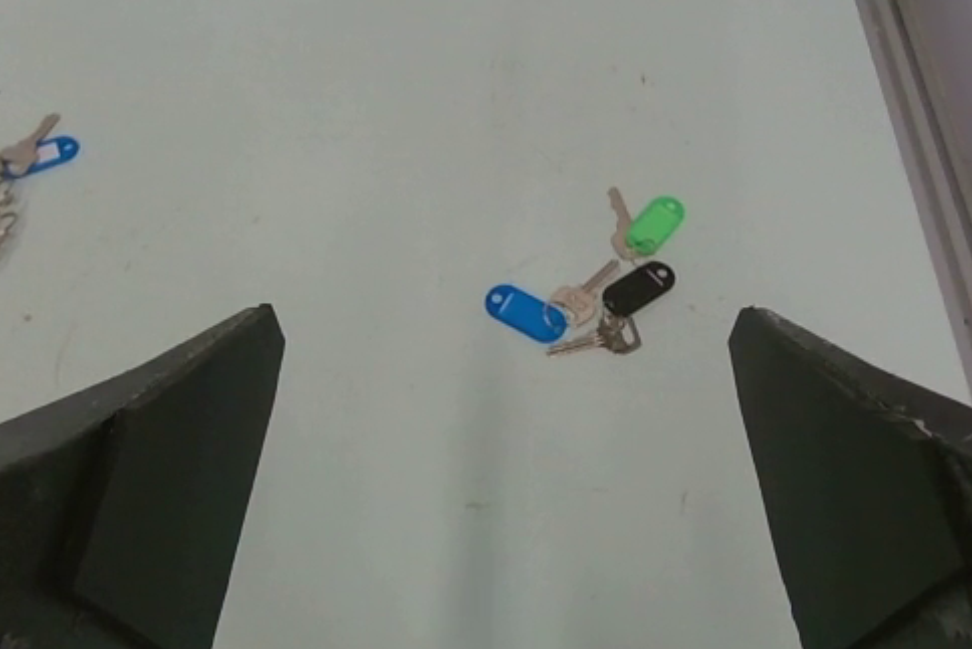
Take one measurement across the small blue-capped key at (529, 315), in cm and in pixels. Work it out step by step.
Real size ≈ 4.7 cm
Endpoints: (489, 295), (563, 332)
Size in the image = √((563 − 489)² + (332 − 295)²) = 83 px
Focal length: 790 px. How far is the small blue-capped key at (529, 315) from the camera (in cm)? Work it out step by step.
Depth = focal length × real size / size in the image = 790 × 4.7 / 83 = 44.7 cm
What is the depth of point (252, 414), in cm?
13.5
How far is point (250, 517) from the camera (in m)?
0.38
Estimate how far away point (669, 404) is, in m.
0.42
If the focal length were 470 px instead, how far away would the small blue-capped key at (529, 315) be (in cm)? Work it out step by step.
Depth = focal length × real size / size in the image = 470 × 4.7 / 83 = 26.6 cm
